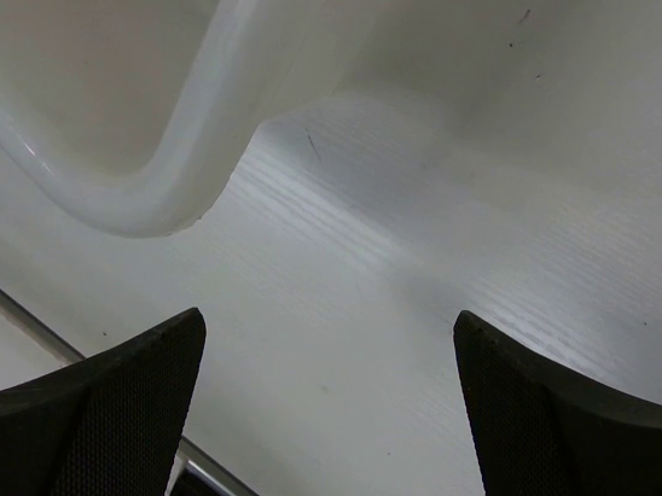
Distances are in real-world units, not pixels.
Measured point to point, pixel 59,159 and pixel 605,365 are 0.229m apart.
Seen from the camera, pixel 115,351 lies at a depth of 0.108m.
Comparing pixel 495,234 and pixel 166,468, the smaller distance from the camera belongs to pixel 166,468.
